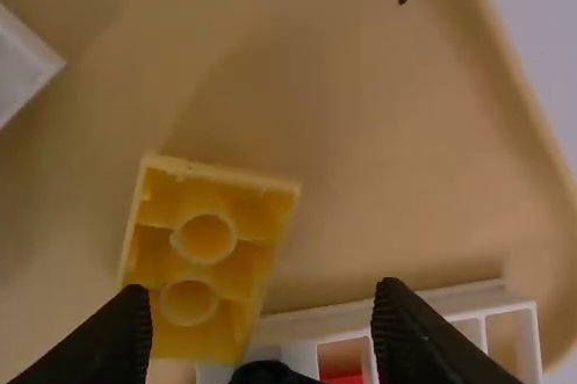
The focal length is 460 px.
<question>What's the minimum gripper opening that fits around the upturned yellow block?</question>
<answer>3.2 cm</answer>
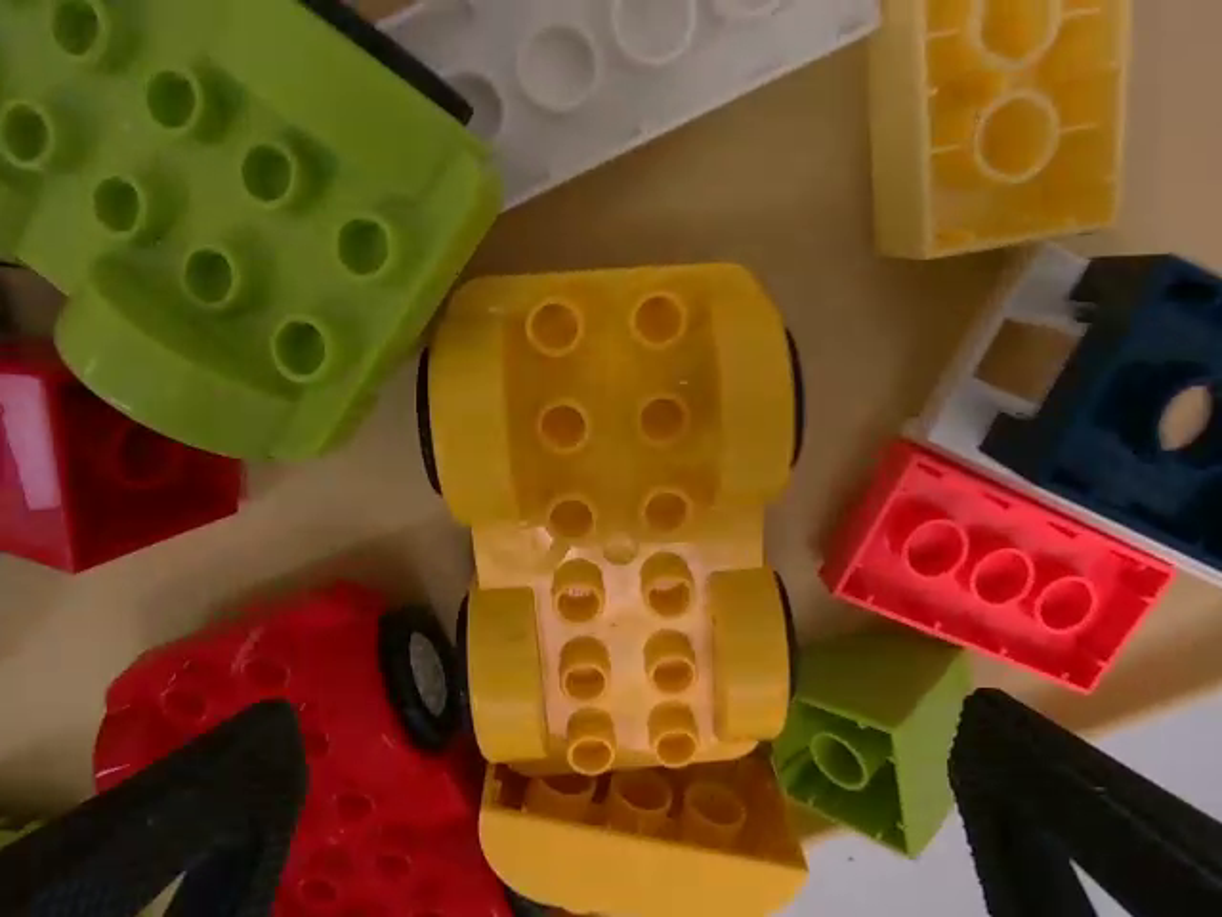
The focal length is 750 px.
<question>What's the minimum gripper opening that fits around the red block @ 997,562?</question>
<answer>3.2 cm</answer>
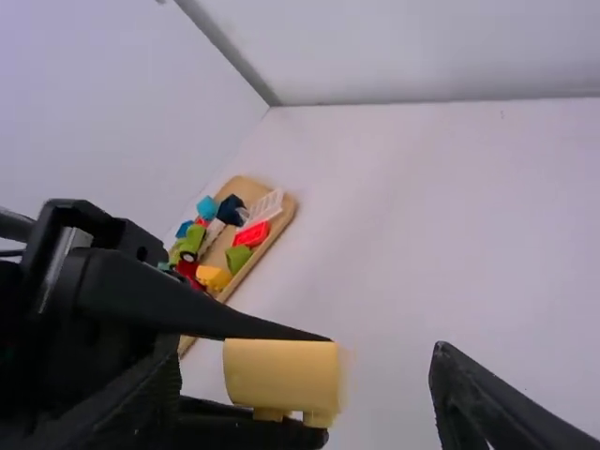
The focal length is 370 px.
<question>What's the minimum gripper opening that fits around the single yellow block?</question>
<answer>3.3 cm</answer>
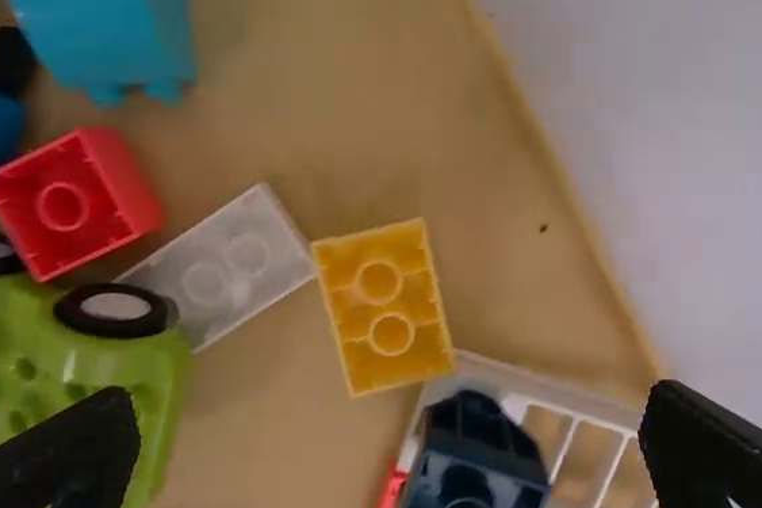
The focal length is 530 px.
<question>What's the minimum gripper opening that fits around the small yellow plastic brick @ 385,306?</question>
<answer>3.1 cm</answer>
